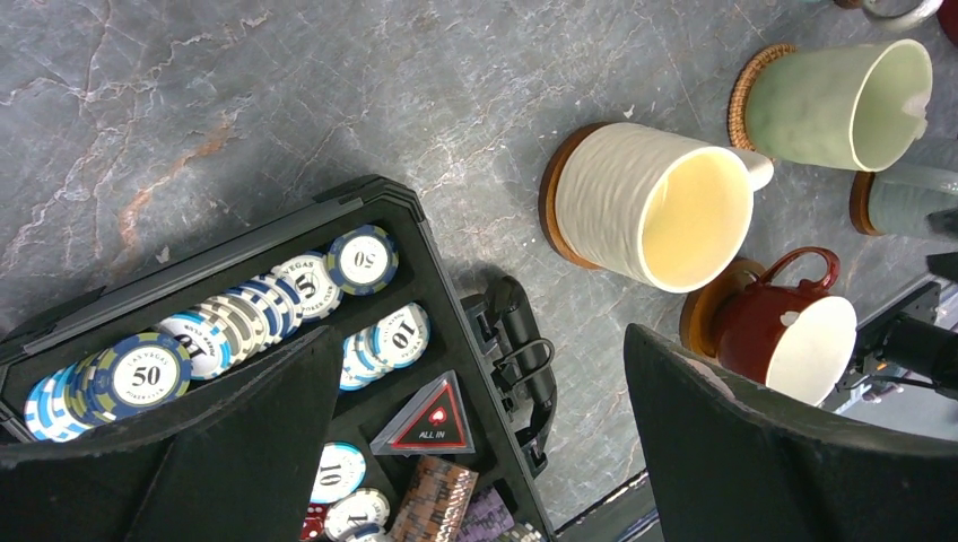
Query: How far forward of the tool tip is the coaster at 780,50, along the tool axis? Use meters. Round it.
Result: 0.31
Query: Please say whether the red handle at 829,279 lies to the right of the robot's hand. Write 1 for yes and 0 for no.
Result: 1
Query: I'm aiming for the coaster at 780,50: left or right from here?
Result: right
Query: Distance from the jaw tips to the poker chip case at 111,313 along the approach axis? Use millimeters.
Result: 43
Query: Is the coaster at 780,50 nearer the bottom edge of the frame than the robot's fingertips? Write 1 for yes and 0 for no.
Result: 0
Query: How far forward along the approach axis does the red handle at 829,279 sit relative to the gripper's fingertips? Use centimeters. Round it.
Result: 16
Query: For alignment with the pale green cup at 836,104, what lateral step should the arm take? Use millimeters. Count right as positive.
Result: 240
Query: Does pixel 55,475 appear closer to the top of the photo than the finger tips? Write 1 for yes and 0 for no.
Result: 0
